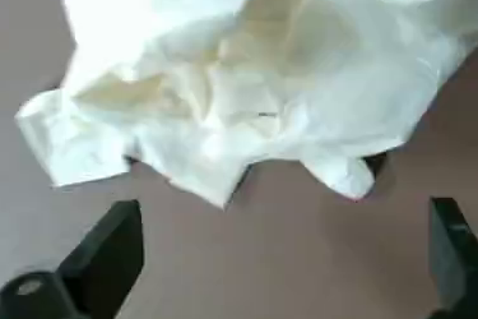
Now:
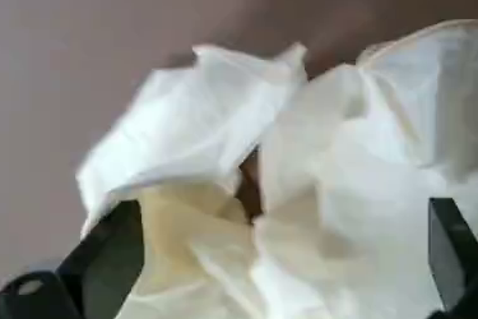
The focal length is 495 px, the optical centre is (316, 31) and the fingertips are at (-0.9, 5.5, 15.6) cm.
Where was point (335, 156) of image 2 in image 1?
out of view
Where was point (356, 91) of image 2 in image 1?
out of view
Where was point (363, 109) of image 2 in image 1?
out of view
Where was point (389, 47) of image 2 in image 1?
out of view
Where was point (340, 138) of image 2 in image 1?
out of view
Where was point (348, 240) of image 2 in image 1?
[312, 57]
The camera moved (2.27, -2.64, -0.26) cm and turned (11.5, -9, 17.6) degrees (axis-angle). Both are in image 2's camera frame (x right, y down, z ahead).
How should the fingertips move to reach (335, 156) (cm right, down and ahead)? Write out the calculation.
Match in image 1: out of view, so can't triangulate
Depth by eye ≈ 16.6 cm
Right of the camera = (x − centre x) × depth ÷ focal length = (335 − 316) × 16.6 ÷ 495 = 0.6 cm
Down from the camera = (y − centre y) × depth ÷ focal length = (156 − 31) × 16.6 ÷ 495 = 4.2 cm
Offset = (right, down, depth) − fingertips = (0.6, 4.2, 16.6) − (-0.9, 5.5, 15.6) = (1.5, -1.3, 1.0) cm
Would the fingertips close on that exact spot? maybe
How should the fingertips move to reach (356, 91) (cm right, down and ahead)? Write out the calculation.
Match in image 1: out of view, so can't triangulate
Depth by eye ≈ 17.0 cm
Right of the camera = (x − centre x) × depth ÷ focal length = (356 − 316) × 17.0 ÷ 495 = 1.4 cm
Down from the camera = (y − centre y) × depth ÷ focal length = (91 − 31) × 17.0 ÷ 495 = 2.1 cm
Offset = (right, down, depth) − fingertips = (1.4, 2.1, 17.0) − (-0.9, 5.5, 15.6) = (2.3, -3.4, 1.4) cm
Would the fingertips close on that exact spot? no
